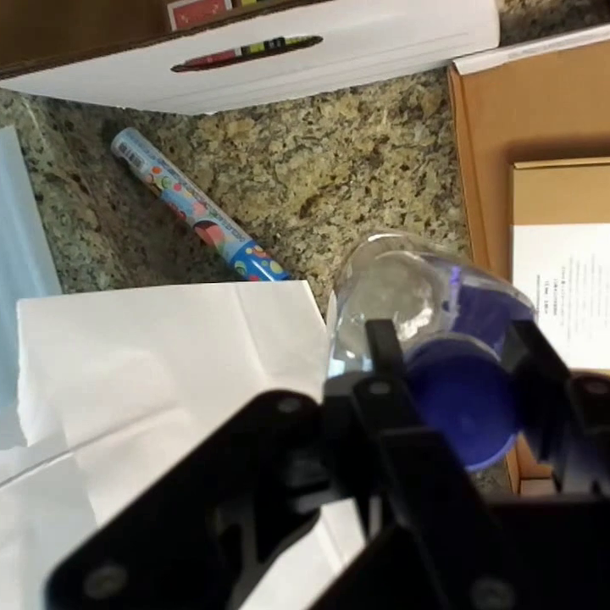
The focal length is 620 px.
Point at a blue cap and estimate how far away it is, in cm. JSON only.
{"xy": [458, 379], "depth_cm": 14.9}
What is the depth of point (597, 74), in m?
0.511
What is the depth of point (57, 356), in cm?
29.7
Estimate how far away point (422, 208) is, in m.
0.581
